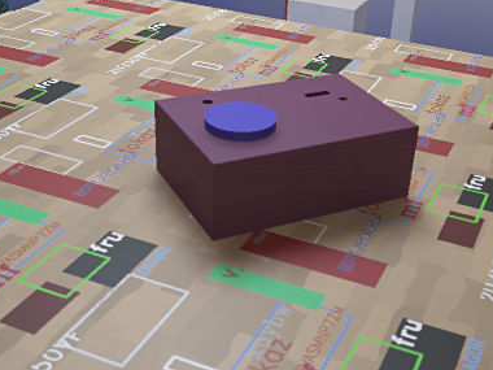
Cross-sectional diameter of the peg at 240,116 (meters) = 0.043
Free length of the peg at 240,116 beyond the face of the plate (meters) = 0.006
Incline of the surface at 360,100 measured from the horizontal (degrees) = 0
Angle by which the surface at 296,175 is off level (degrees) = 90
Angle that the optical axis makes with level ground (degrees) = 29
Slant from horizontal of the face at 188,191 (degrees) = 90
